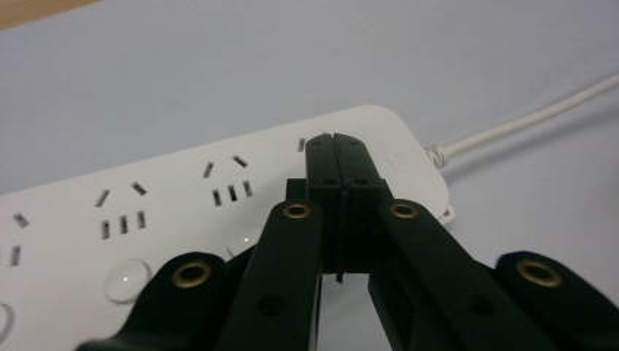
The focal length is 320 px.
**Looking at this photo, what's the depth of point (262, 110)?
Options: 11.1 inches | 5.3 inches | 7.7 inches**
7.7 inches

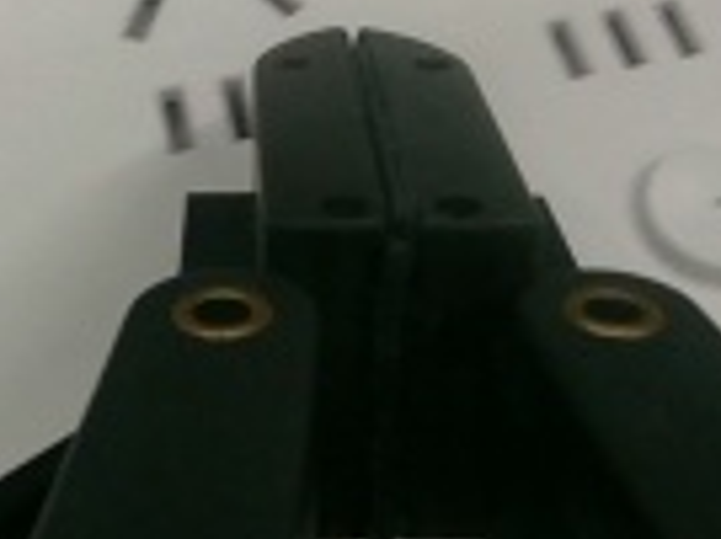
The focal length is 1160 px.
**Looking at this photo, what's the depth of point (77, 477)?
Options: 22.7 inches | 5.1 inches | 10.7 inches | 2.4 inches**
2.4 inches

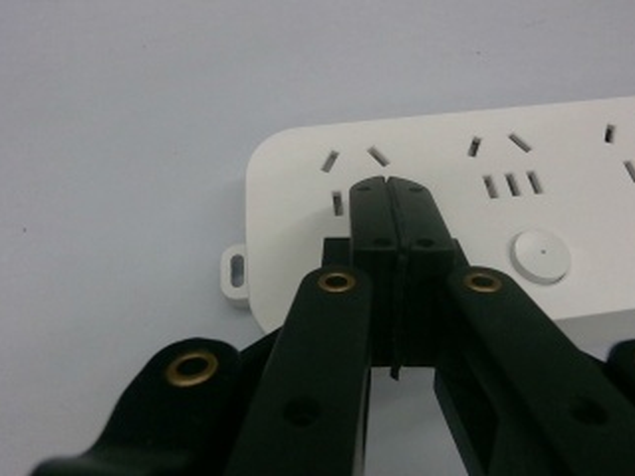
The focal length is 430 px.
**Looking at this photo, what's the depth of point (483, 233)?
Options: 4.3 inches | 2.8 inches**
4.3 inches

